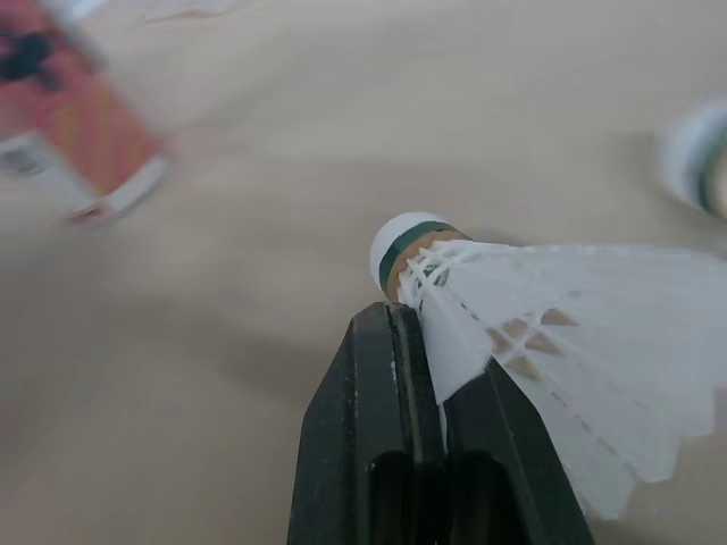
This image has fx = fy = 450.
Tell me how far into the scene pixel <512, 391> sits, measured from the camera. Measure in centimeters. 6.6 centimeters
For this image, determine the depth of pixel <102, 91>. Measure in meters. 0.208 meters
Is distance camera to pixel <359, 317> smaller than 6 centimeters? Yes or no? No
